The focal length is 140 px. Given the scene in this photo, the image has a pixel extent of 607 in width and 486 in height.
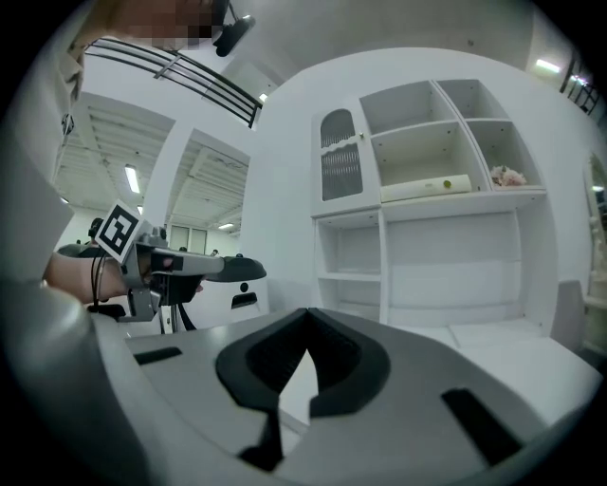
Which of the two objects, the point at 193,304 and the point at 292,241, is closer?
the point at 193,304

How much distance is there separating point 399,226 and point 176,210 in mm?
5490

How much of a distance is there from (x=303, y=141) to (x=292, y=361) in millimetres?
1341

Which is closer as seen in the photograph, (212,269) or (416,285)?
(212,269)

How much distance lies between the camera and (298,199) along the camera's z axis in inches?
40.65

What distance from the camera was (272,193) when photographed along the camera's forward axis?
4.040 feet

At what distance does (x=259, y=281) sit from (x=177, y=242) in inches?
238.77

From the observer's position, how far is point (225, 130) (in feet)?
4.28

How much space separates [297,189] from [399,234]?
2.506 ft

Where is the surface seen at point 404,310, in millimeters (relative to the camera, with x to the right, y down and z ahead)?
(459, 334, 558)

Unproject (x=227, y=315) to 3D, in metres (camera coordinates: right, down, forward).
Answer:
(-0.403, 0.383, 0.621)

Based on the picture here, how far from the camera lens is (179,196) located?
275.3 centimetres

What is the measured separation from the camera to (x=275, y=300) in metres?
1.08

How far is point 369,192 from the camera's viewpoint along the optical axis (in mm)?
482

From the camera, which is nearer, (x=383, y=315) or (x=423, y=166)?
(x=383, y=315)

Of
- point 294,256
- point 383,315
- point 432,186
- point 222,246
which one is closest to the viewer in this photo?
point 432,186

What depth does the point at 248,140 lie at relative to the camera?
5.180 ft

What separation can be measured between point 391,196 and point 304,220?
61.3 centimetres

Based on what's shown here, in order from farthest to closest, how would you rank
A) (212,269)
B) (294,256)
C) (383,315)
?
(294,256) > (383,315) > (212,269)

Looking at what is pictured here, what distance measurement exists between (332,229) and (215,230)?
5.88 m

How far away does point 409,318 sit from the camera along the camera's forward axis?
1.762 ft

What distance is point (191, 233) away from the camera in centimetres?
477.4

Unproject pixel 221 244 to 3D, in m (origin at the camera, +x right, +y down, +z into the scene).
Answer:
(-3.427, 0.183, 5.249)
